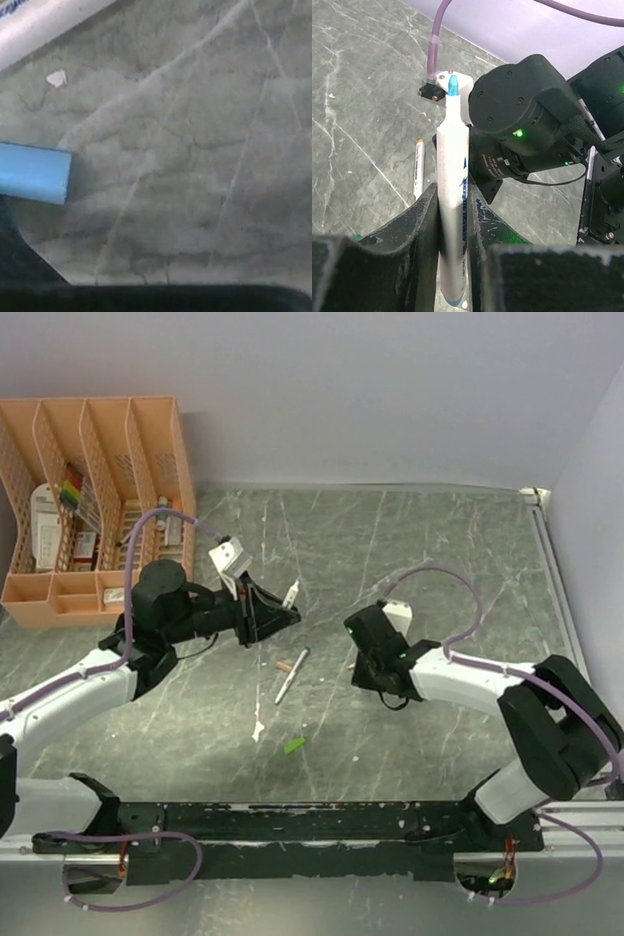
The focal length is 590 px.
So how far away from us is the spot at (310, 22) in this picture?
=> About 138 millimeters.
dist the spot at (23, 250) to the spot at (168, 142)?
=> About 54 millimeters.
Taking depth into account, what's the distance between the spot at (275, 32) and the blue cap near (8, 168)?
=> About 67 millimeters.
How far does the camera sit from the blue cap near (8, 168)?
=> About 136 millimeters.
What is the distance between the camera and the spot at (168, 142)?
=> About 145 millimeters.
Is the spot at (23, 250) less than 140 millimeters from the camera?
=> Yep.
What's the range from the camera to the spot at (214, 79)?
=> About 141 millimeters.
